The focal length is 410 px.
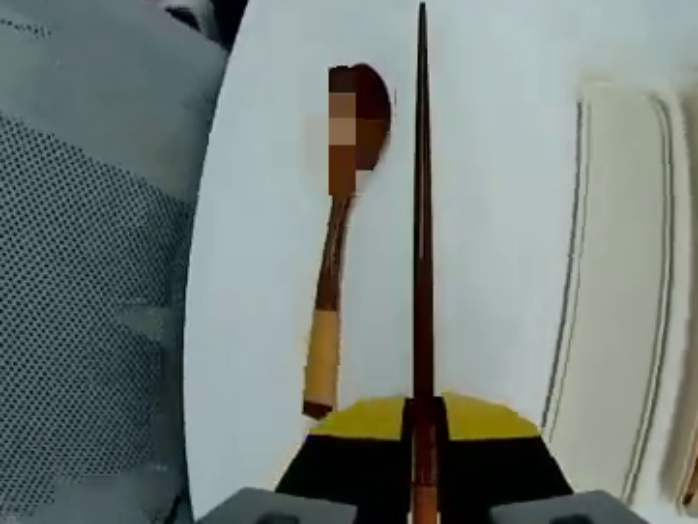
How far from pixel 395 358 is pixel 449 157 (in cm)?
10.2

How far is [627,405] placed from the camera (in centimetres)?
14.9

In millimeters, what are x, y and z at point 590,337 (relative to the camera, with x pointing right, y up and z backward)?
(107, -37, -160)

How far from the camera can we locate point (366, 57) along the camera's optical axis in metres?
0.22

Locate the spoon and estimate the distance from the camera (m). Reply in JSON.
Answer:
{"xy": [335, 242], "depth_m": 0.195}

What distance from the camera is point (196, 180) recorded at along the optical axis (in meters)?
0.26

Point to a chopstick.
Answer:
[420, 265]

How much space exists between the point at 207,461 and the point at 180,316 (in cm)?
9.7

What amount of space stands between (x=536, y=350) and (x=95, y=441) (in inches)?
9.98

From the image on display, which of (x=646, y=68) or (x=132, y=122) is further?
(x=132, y=122)

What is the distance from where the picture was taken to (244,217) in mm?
221

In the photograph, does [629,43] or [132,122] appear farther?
[132,122]

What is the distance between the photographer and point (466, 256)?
0.18 m

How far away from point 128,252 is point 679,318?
1.031 feet

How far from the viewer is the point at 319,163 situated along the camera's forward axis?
0.703 feet

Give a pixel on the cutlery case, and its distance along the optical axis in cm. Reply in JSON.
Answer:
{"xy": [627, 285], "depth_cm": 15.8}

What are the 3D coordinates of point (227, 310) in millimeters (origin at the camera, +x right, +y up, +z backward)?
(-66, -27, -213)

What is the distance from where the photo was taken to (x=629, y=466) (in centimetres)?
14.3

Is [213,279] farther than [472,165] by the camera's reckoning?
Yes

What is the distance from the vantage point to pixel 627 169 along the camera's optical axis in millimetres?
167
